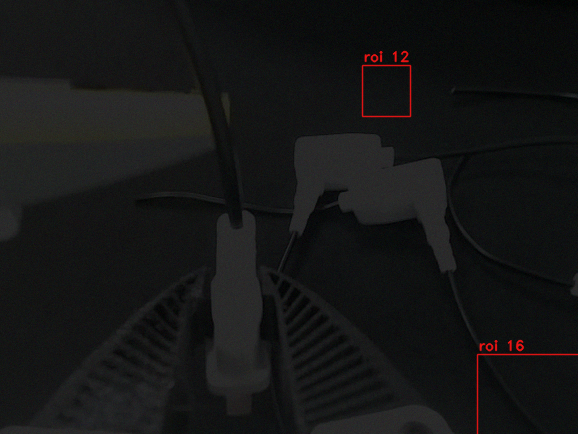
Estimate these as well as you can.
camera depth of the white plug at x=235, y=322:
118 millimeters
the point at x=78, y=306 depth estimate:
263 millimeters
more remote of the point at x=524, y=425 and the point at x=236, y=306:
the point at x=524, y=425
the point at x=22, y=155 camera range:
120 millimeters
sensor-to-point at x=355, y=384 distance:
91 millimeters
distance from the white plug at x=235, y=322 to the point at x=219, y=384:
16 millimeters
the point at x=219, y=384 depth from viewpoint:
118 millimeters
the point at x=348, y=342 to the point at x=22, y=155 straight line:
93 millimeters
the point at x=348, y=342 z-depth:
101 millimeters
